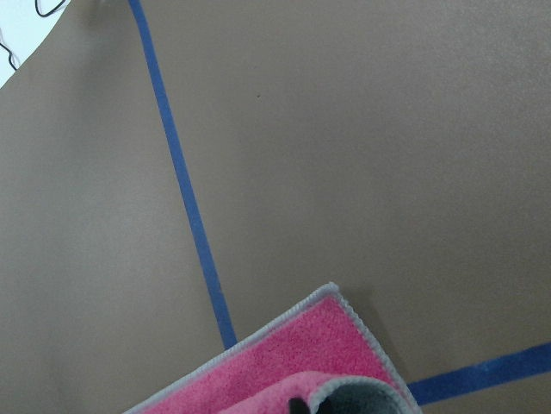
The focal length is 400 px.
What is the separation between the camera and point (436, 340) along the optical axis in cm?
18.1

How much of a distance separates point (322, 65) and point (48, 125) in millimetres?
286

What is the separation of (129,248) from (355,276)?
17.5cm

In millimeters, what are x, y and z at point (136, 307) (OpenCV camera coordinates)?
(-99, 72, 283)

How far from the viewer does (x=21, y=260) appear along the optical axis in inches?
14.46

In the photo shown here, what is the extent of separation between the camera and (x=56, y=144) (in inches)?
14.52

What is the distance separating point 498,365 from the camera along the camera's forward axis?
0.17 m

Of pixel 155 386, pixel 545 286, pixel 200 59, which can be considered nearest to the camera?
pixel 545 286

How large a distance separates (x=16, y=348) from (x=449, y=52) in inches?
15.94

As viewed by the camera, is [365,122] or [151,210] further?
[151,210]

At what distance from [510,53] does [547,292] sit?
0.358 feet

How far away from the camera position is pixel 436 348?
18.1 cm

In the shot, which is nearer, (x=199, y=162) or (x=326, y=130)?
(x=326, y=130)

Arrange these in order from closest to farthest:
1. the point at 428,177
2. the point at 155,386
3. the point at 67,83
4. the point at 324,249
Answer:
1. the point at 428,177
2. the point at 324,249
3. the point at 155,386
4. the point at 67,83

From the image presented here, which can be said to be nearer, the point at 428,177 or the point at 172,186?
the point at 428,177

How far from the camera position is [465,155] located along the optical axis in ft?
0.62

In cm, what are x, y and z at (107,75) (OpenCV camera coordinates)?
(-14.6, -11.3, 34.5)

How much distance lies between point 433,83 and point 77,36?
0.34 metres

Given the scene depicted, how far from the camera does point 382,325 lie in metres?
0.20

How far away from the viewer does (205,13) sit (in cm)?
29.5

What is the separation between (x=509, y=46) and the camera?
0.19 meters

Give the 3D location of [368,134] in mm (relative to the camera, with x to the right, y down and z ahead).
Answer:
(50, -38, 215)

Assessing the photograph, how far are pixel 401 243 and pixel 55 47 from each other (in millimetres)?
390
